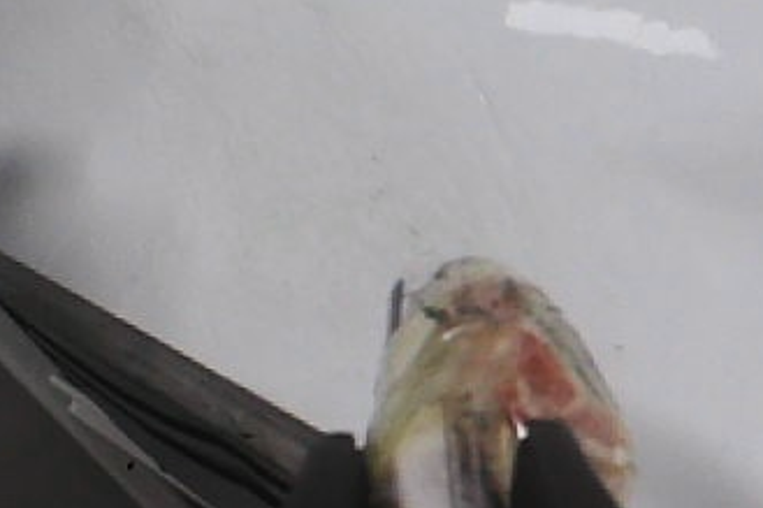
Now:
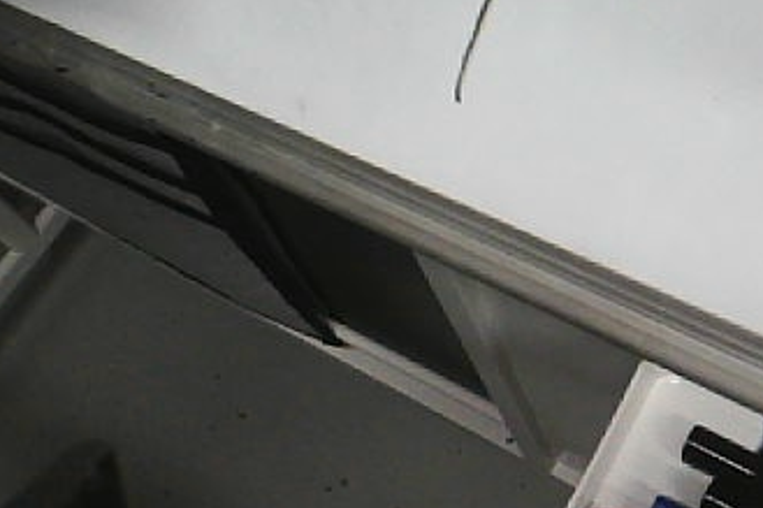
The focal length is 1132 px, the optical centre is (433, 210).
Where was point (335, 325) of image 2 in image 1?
out of view
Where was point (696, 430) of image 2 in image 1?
out of view
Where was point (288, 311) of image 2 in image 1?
out of view
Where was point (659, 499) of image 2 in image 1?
out of view
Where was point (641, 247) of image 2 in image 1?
out of view
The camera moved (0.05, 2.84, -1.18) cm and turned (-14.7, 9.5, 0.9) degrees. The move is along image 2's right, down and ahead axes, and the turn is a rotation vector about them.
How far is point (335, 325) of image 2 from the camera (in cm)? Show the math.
In image 1: out of view, so can't triangulate
Depth by eye: about 76.7 cm
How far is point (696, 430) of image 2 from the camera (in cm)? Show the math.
In image 1: out of view, so can't triangulate
Depth by eye: about 44.7 cm
